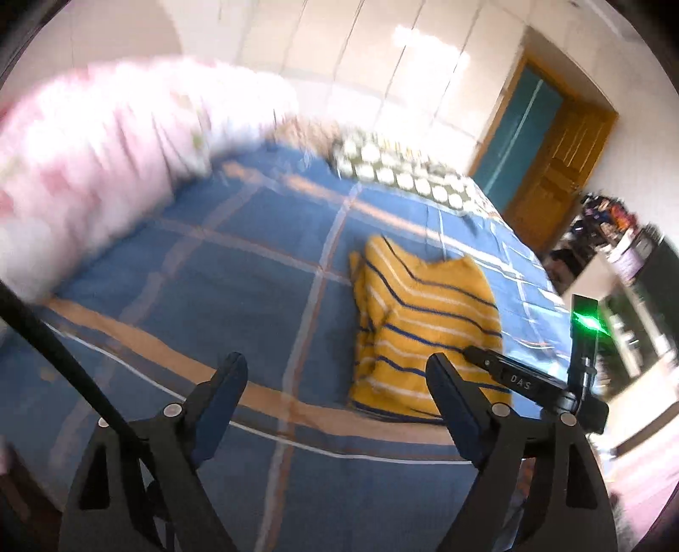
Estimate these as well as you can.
Input: So how far away from us is point (312, 345) in this picture?
Output: approximately 0.267 meters
Input: Find the depth of point (426, 110).
Output: approximately 1.663 meters
Input: If you measured straight from point (426, 110) to point (561, 267) with a ruler, what would you get?
Output: approximately 1.787 meters
Input: Which is farther out, point (561, 267) or point (399, 166)?
Output: point (561, 267)
